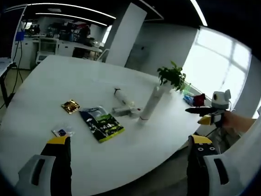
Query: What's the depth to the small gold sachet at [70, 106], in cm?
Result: It's about 32.9cm away.
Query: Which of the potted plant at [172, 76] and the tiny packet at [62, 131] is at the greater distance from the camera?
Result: The potted plant, it's more distant.
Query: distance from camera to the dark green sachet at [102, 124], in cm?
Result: That's 32.5cm.
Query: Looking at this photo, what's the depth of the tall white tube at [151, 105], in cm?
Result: The depth is 36.3cm.
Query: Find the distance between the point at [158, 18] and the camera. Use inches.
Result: About 101.7in from the camera.
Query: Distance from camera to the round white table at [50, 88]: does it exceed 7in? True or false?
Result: true
